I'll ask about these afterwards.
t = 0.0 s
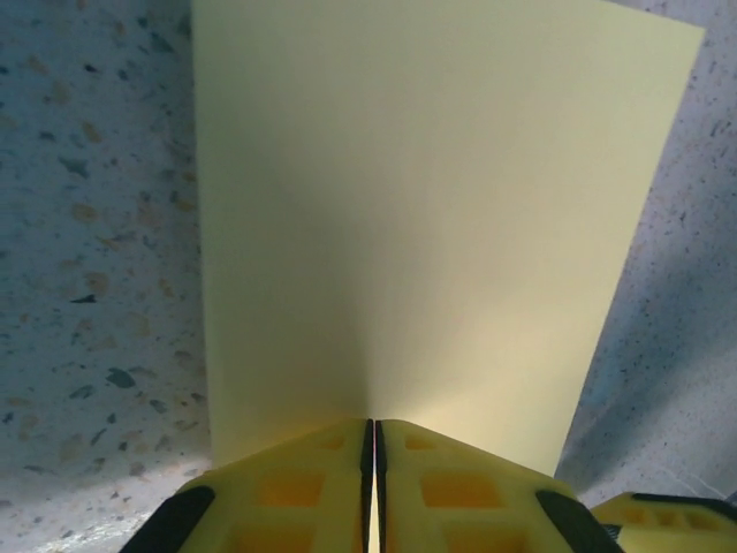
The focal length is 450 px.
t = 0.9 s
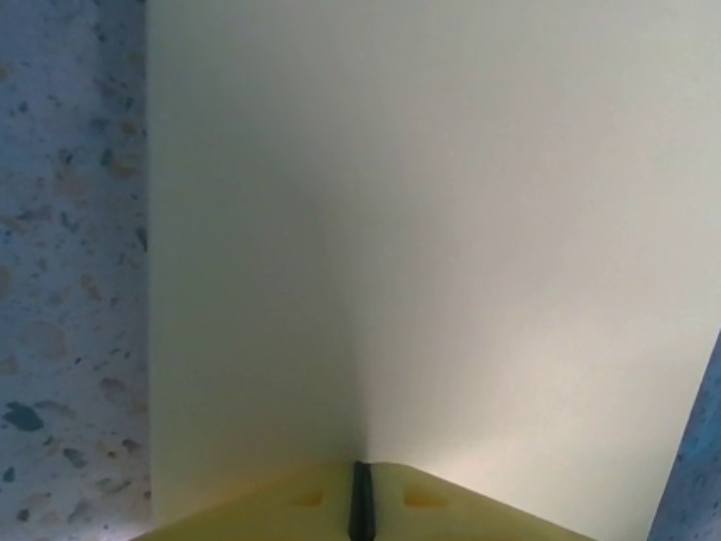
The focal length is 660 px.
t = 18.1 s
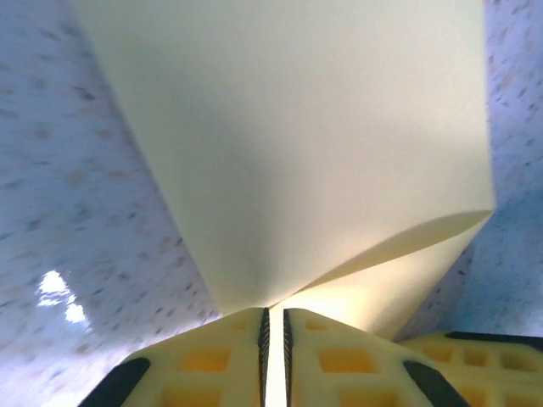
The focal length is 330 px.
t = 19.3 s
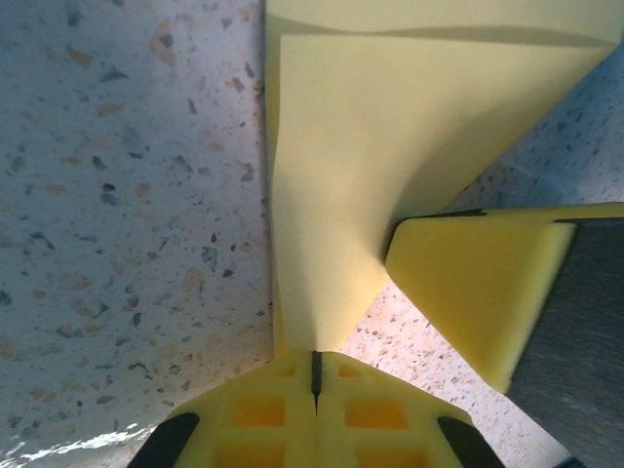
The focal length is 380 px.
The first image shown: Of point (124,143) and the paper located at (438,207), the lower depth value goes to point (124,143).
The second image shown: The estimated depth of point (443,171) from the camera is 8.7 centimetres.
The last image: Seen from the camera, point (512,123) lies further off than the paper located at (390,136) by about 2.3 centimetres.
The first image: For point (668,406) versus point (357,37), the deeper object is point (668,406).
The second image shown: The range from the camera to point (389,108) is 8.0 centimetres.
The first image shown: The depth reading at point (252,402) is 9.4 centimetres.
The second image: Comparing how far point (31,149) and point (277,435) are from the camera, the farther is point (277,435).
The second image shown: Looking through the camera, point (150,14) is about 6.8 centimetres away.
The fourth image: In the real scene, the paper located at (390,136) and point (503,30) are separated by 4.2 centimetres, point to point.
